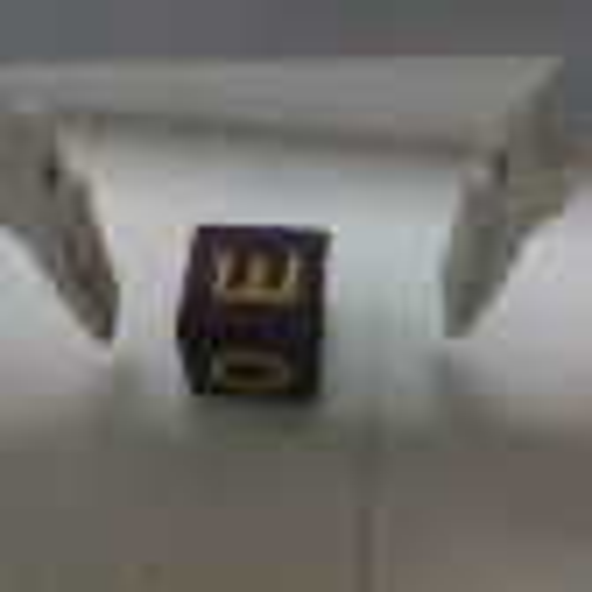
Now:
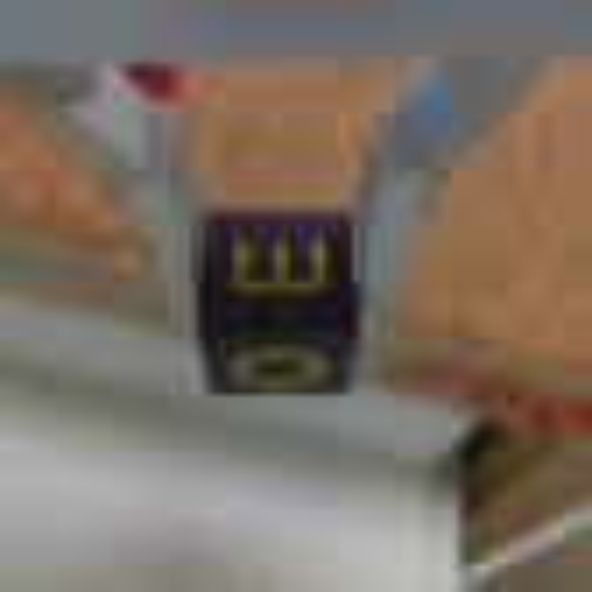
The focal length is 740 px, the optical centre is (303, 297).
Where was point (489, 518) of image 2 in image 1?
out of view
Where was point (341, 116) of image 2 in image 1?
out of view
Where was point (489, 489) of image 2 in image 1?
out of view
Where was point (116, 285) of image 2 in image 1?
out of view
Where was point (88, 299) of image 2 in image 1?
out of view
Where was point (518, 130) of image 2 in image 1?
out of view
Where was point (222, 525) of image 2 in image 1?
hidden
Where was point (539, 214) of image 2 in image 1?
out of view
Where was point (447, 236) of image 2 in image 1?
out of view
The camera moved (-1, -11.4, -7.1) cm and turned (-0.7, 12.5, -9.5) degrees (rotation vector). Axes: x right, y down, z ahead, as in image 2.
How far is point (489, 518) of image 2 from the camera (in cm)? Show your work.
Same point in image 1: out of view, so can't triangulate
Estimated depth ≈ 37.2 cm
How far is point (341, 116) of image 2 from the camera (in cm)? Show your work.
Same point in image 1: out of view, so can't triangulate
Estimated depth ≈ 27.9 cm
